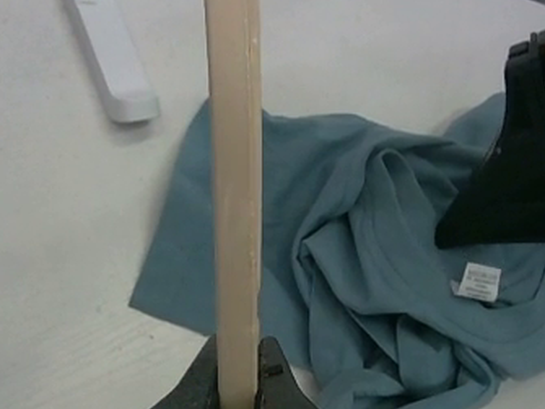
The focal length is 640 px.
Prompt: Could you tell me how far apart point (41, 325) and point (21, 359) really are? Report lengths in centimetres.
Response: 2.3 cm

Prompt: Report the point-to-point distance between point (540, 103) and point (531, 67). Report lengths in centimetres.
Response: 1.8 cm

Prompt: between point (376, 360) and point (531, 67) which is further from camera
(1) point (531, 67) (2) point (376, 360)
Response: (2) point (376, 360)

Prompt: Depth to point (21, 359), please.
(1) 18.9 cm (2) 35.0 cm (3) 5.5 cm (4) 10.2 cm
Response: (2) 35.0 cm

